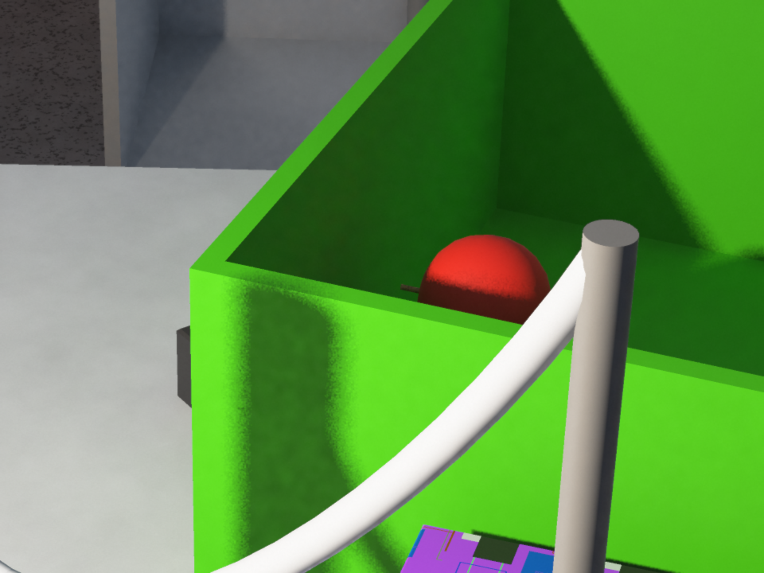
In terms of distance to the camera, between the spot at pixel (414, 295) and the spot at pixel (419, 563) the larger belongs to the spot at pixel (414, 295).
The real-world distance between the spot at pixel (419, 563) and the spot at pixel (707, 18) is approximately 17.3in.
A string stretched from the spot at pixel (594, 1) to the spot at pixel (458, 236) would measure 5.6in.
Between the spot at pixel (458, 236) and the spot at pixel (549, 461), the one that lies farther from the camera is the spot at pixel (458, 236).
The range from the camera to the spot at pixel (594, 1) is 45.8in.
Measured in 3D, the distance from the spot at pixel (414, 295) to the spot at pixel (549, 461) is 11.8in.
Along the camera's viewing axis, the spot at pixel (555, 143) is 47.7in out.
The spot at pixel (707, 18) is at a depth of 45.1in.
